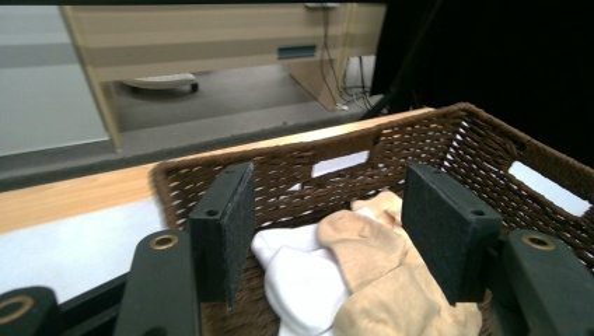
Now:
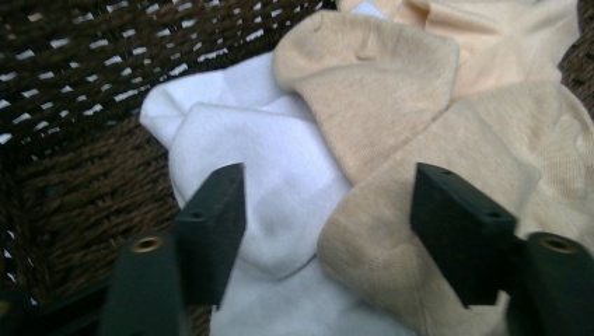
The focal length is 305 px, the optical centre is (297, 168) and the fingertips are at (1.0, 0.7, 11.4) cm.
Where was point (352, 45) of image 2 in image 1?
[357, 228]
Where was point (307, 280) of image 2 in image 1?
out of view
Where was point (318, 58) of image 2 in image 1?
[340, 232]
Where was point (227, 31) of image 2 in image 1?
[297, 207]
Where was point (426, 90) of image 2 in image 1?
[388, 258]
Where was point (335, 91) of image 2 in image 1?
[348, 251]
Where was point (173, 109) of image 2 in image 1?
[266, 245]
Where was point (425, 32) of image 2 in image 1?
[391, 230]
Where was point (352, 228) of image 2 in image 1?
[351, 311]
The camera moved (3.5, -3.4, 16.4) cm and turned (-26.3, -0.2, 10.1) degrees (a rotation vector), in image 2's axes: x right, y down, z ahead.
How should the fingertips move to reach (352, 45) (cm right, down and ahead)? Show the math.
In image 1: (357, 228)
Lens distortion: small
Without the rotation = (357, 228) rotated by (26.3, 0.2, -10.1) degrees = (357, 74)
Disparity in y = 74 − 45 = 29 px
Pixels from centre = 74 − 168 = -94 px
Depth = (focal length × move down − pixels from centre × move ahead) ÷ disparity = (305 × (-3.4) − (-94) × 16.4) ÷ 29 = (-1037 − (-1541.6)) ÷ 29 = 504.6 ÷ 29 = 17.4 cm
Right of the camera = (x − centre x) × depth ÷ focal length = (352 − 297) × 17.4 ÷ 305 = 3.1 cm
Down from the camera = (y − centre y) × depth ÷ focal length = (45 − 168) × 17.4 ÷ 305 = -7.0 cm
Offset = (right, down, depth) − fingertips = (3.1, -7.0, 17.4) − (1.0, 0.7, 11.4) = (2.1, -7.7, 6.0) cm
Would the fingertips close on that exact spot? no
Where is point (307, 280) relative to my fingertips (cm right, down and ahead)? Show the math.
In image 1: out of view, so can't triangulate
Estimated depth ≈ 11.9 cm
Right of the camera = (x − centre x) × depth ÷ focal length = (307 − 297) × 11.9 ÷ 305 = 0.4 cm
Down from the camera = (y − centre y) × depth ÷ focal length = (280 − 168) × 11.9 ÷ 305 = 4.4 cm
Offset = (right, down, depth) − fingertips = (0.4, 4.4, 11.9) − (1.0, 0.7, 11.4) = (-0.6, 3.7, 0.5) cm
Would the fingertips close on that exact spot? no
